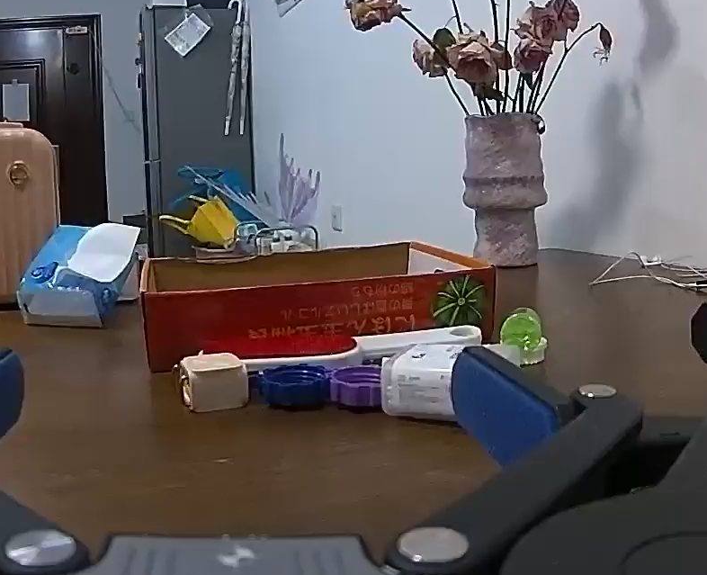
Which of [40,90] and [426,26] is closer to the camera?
[426,26]

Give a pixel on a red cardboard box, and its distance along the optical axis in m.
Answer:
(316,307), 0.588 m

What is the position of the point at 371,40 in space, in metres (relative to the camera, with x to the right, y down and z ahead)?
(0.067, -0.744, 1.953)

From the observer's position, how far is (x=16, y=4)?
14.287ft

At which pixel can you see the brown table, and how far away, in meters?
[82, 424], 0.436 meters

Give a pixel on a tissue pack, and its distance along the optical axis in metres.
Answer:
(82,275), 0.676 metres

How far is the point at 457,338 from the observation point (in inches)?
21.84

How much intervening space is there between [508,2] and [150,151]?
2499 mm

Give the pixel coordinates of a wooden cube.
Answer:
(214, 381)

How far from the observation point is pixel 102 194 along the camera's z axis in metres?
4.862

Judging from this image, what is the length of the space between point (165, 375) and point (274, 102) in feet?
8.642

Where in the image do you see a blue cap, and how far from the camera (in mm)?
(293,385), 472 mm

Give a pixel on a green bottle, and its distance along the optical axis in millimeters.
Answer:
(523,334), 510 millimeters

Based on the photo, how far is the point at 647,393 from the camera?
0.467m

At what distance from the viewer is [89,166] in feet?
15.738

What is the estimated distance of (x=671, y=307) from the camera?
27.92 inches

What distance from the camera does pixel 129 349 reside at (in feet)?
2.071

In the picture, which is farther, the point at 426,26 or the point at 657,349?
the point at 426,26

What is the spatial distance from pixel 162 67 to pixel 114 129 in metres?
1.795

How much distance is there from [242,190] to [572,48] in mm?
2185

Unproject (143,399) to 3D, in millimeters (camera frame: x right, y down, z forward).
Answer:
(-158, 89, 494)

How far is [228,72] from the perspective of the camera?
3360 millimetres

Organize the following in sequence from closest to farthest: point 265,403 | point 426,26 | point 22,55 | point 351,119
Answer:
point 265,403 < point 426,26 < point 351,119 < point 22,55
